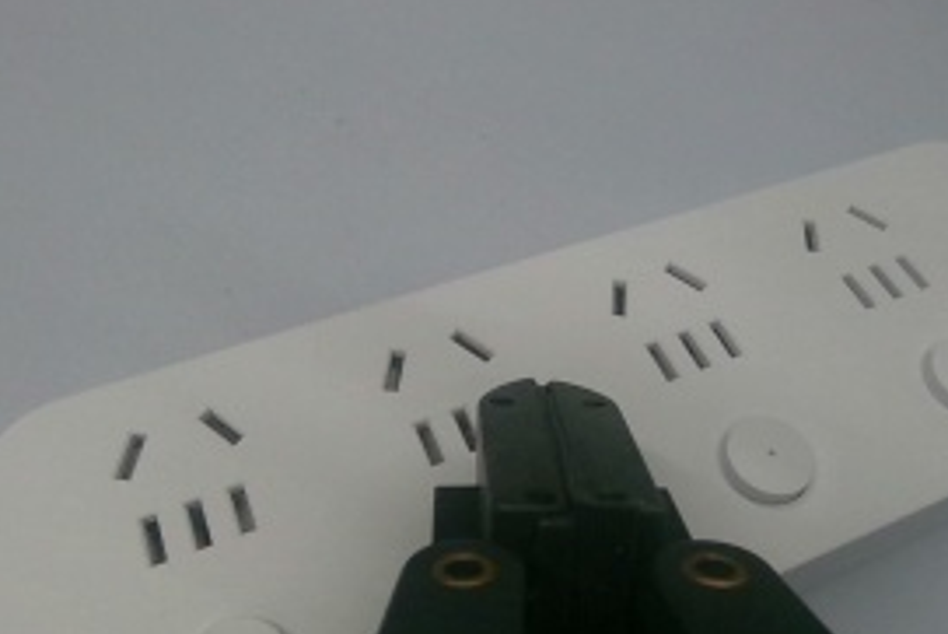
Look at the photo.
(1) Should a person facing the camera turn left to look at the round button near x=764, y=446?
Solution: yes
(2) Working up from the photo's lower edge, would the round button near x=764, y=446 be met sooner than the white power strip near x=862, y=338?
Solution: yes
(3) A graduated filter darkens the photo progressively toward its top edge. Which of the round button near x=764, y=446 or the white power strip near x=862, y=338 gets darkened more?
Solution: the white power strip
